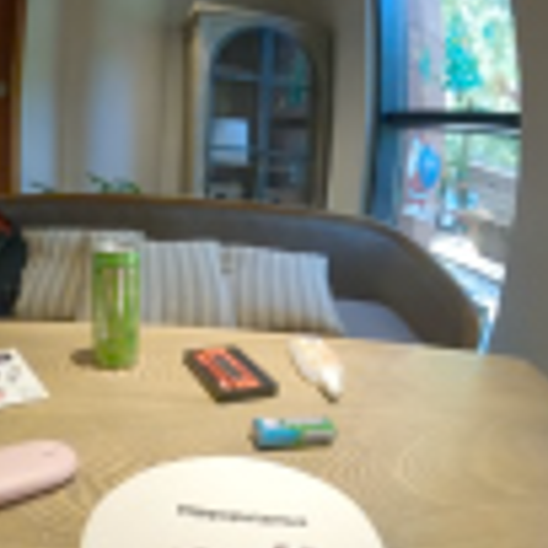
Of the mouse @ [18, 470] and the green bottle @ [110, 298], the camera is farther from the green bottle.
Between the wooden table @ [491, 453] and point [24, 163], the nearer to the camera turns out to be the wooden table @ [491, 453].
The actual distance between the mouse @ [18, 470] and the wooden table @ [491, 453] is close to fifty centimetres.
